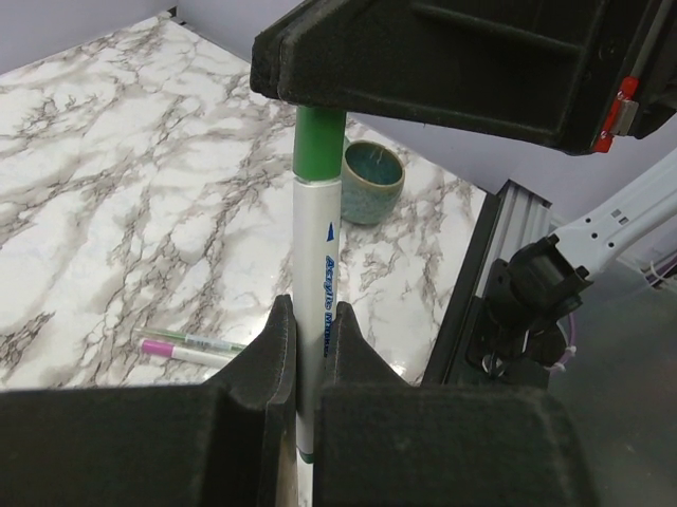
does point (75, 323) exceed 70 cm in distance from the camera No
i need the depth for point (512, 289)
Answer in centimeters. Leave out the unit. 52.4
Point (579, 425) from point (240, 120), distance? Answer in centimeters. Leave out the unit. 65.2
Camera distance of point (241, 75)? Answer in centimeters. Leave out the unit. 74.3
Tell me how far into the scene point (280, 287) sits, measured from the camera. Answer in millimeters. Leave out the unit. 509
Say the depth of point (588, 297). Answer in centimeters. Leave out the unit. 65.8
